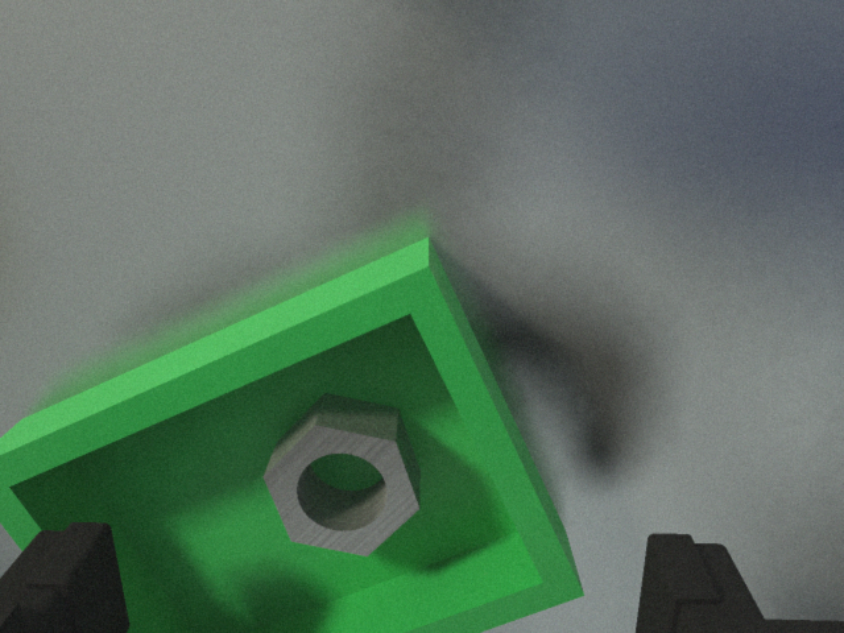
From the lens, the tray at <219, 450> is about 15 cm away.
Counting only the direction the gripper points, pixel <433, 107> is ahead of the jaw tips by 3 cm.
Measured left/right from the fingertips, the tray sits 3 cm to the left.
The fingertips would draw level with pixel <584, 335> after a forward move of 3 cm.
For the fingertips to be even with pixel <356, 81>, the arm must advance 3 cm.
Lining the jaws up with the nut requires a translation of 1 cm to the left and 1 cm up.
